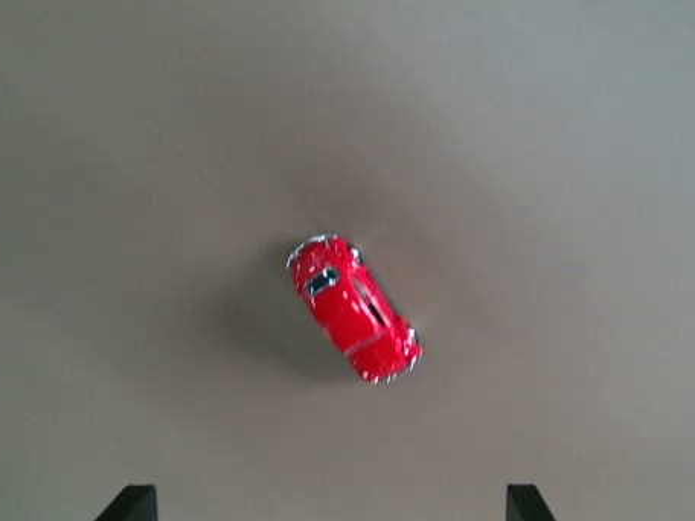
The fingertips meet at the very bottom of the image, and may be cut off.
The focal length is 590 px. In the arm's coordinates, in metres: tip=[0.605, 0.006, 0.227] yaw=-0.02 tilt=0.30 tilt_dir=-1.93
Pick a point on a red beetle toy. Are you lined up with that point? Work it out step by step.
Red beetle toy: at (354, 308)
Going straight down, the gripper lands at: (390, 237)
Gap right in the picture ≈ -0.019 m
Gap up in the picture ≈ -0.032 m
Picture right, in the arm's axes = (cos(yaw), sin(yaw)) = (cos(-0.02), sin(-0.02)) = (1.000, -0.020)
Picture up, in the arm's axes = (-sin(yaw), cos(yaw)) = (0.020, 1.000)
Move = gap right × picture right + gap up × picture up = -0.019 × (1.000, -0.020) + (-0.032) × (0.020, 1.000) = (-0.020, -0.032) m
New position = tip + move = (0.605, 0.006) + (-0.020, -0.032) = (0.585, -0.026) m
Length of the move = √((-0.020)² + (-0.032)²) = 0.038 m
Lined up (within 0.02 m)? 0.038 ≥ 0.02, so no
